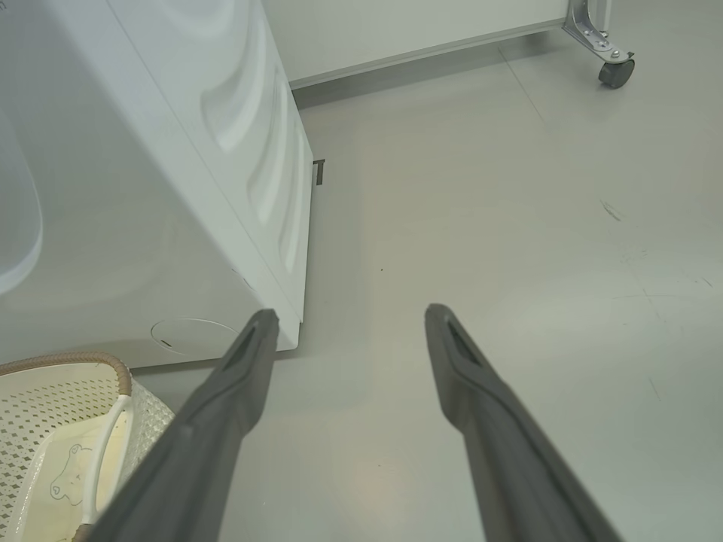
Need depth of the surface at <72, 314> from the camera. Report lengths in millimeters. Digits only.
392
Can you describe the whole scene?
Two grey gripper fingers reach up from the bottom of the view over a smooth, pale floor with a few scuff marks. A white washing machine stands on the left with a cream plastic basket in front of it. At the top is a white panel, with a metal foot on a dark caster at its right end.
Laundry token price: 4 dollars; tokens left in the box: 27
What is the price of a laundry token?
4 dollars
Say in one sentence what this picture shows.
A gripper with two grey fingers is held above a pale floor, with a white washing machine and a cream basket on the left.
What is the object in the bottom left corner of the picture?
It is a cream-coloured plastic basket with small holes in its sides and a brown rim.
